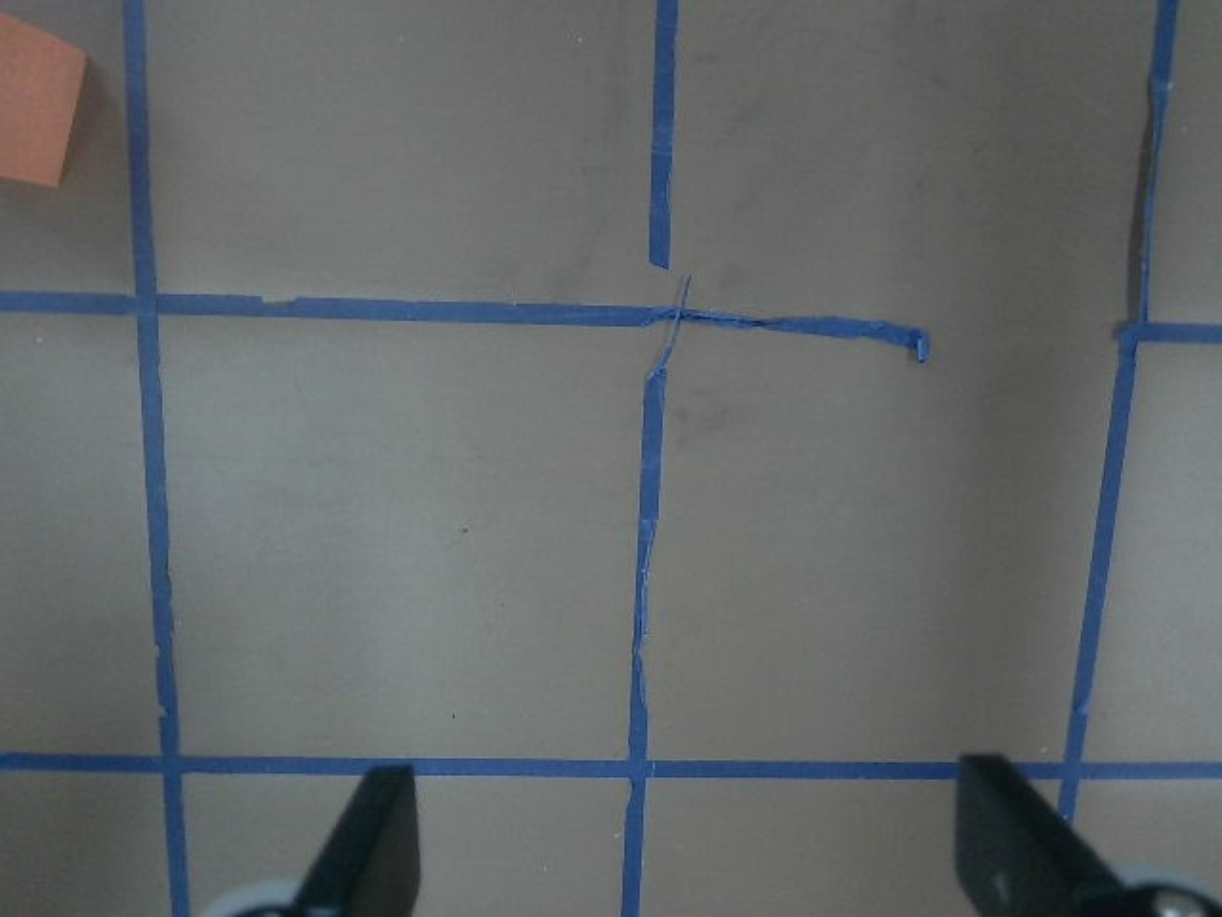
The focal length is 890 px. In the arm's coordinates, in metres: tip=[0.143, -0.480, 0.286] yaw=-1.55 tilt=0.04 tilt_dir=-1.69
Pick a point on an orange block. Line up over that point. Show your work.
Orange block: pixel (41, 65)
Spot straight below the gripper: (618, 513)
Offset right in the image ≈ -0.244 m
Offset up in the image ≈ 0.208 m
Image right, in the arm's axes = (cos(yaw), sin(yaw)) = (cos(-1.55), sin(-1.55)) = (0.021, -1.000)
Image up, in the arm's axes = (-sin(yaw), cos(yaw)) = (1.000, 0.021)
Move = offset right × image right + offset up × image up = -0.244 × (0.021, -1.000) + 0.208 × (1.000, 0.021) = (0.203, 0.248) m
Goal = tip + move = (0.143, -0.480) + (0.203, 0.248) = (0.346, -0.232) m
Distance to move = √(0.203² + 0.248²) = 0.320 m
Lined up to begin with (within 0.02 m)? 0.320 ≥ 0.02, so no
